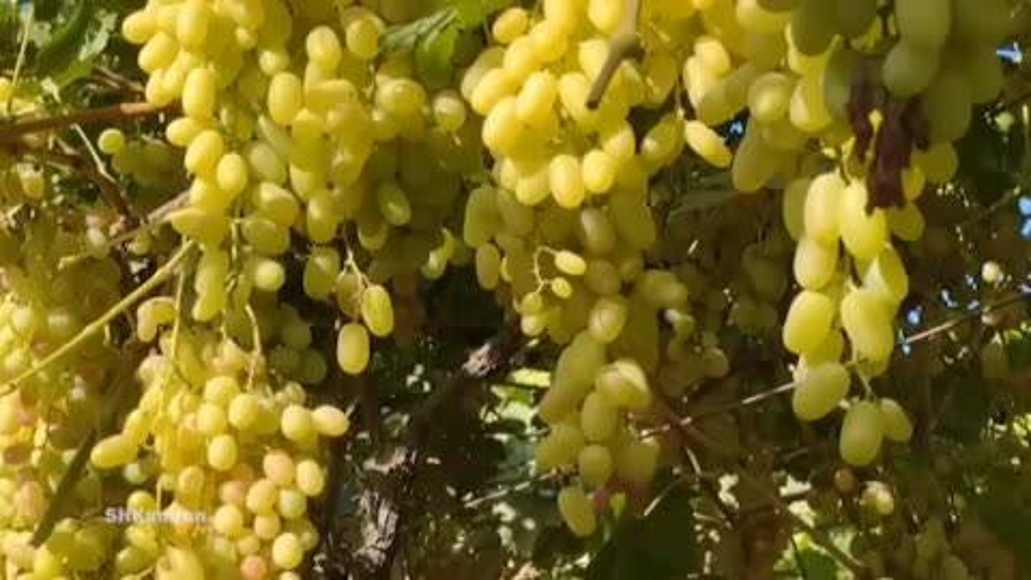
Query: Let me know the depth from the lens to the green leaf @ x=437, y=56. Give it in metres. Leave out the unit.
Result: 1.4
